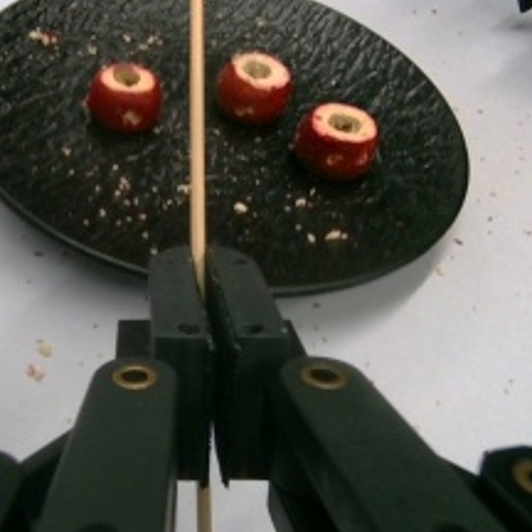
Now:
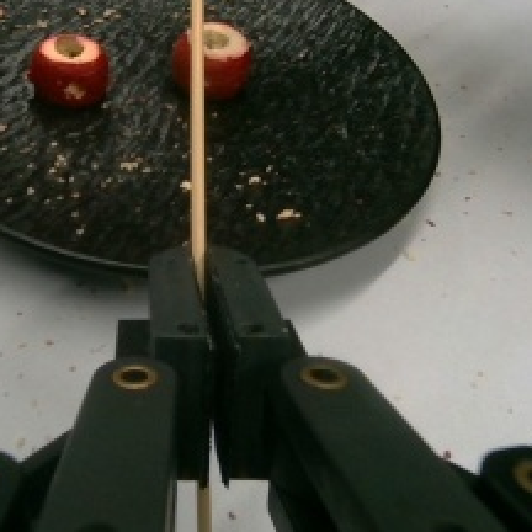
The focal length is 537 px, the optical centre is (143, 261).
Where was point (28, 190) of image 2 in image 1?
[100, 212]
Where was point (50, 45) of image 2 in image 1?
[108, 74]
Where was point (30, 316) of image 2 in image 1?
[105, 328]
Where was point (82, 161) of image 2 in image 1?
[142, 183]
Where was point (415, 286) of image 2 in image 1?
[447, 301]
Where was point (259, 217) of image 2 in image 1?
[310, 238]
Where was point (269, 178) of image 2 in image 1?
[314, 200]
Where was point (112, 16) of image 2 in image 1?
[154, 42]
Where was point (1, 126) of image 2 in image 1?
[65, 150]
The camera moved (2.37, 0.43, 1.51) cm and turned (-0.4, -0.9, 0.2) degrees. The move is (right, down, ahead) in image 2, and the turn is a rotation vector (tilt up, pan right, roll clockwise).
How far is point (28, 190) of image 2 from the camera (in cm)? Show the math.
Match in image 1: (100, 212)
Lens distortion: small
Corrected for the turn = (100, 212) rotated by (0.4, 0.9, -0.2) degrees = (108, 208)
Parallax in x = 108 − 28 = 80 px
Pixels from centre = 108 − 143 = -35 px
Depth = (focal length × move right − pixels from centre × move ahead) ÷ parallax = (537 × 2.37 − (-35) × 1.51) ÷ 80 = (1272.69 − (-52.85)) ÷ 80 = 1325.54 ÷ 80 = 16.6 cm
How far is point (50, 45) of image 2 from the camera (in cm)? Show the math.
Match in image 1: (108, 74)
Lens distortion: small
Corrected for the turn = (108, 74) rotated by (0.4, 0.9, -0.2) degrees = (116, 70)
Parallax in x = 116 − 50 = 66 px
Pixels from centre = 116 − 143 = -27 px
Depth = (focal length × move right − pixels from centre × move ahead) ÷ parallax = (537 × 2.37 − (-27) × 1.51) ÷ 66 = (1272.69 − (-40.77)) ÷ 66 = 1313.46 ÷ 66 = 19.9 cm
